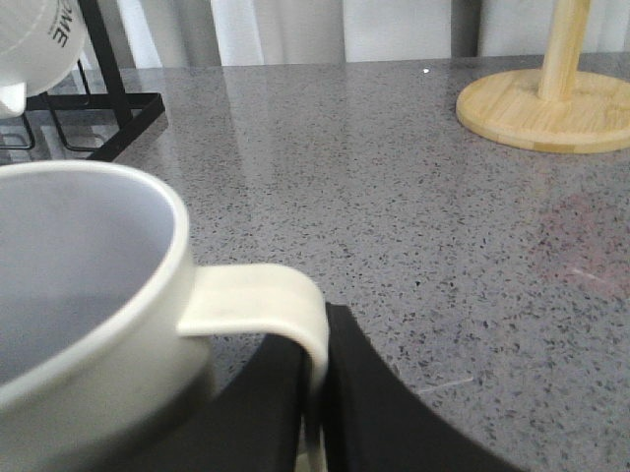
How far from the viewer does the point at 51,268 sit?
12.0 centimetres

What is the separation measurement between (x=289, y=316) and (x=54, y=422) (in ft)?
0.127

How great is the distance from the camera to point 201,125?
15.58 inches

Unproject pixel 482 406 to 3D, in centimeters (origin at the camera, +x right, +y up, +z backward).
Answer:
(5.8, -6.2, -16.7)

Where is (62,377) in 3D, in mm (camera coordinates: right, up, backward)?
(-34, -21, -66)

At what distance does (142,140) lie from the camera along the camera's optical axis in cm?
37.9

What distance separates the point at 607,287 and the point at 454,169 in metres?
0.117

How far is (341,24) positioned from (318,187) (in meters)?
0.279

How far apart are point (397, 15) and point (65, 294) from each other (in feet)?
1.438

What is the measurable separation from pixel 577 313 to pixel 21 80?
0.325 meters

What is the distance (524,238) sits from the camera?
0.790ft

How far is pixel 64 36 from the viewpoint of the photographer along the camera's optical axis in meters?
0.307

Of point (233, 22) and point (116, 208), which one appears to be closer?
point (116, 208)

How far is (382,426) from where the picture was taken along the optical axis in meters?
0.067

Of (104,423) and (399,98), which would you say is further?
(399,98)

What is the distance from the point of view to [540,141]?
0.309 meters

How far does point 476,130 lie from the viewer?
33.6cm

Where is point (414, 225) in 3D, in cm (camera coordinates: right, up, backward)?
(5.5, -0.1, -25.7)

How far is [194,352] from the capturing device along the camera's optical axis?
0.091m

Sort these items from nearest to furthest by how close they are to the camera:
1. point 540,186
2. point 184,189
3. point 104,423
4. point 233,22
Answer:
1. point 104,423
2. point 540,186
3. point 184,189
4. point 233,22

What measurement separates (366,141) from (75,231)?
25.6 cm

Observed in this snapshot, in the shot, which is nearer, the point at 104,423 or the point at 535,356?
the point at 104,423

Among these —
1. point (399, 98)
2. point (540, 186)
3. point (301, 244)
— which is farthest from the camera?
point (399, 98)
